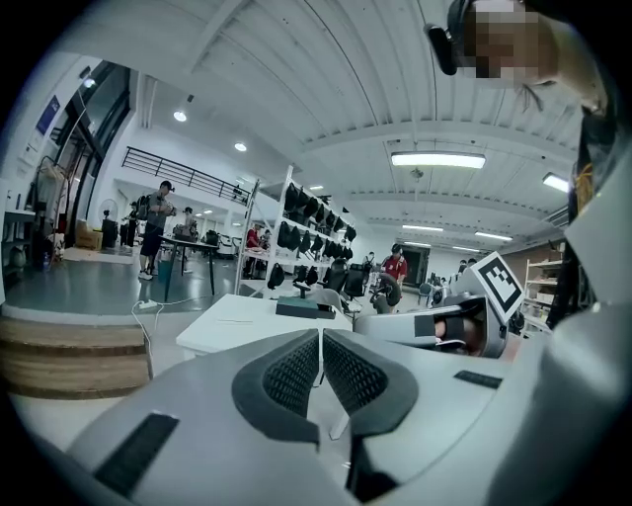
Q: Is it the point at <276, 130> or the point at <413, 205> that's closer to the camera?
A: point at <276, 130>
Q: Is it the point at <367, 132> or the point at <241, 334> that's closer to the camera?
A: point at <241, 334>
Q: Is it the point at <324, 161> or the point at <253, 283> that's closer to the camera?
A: point at <253, 283>
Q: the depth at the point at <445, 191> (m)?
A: 2.38
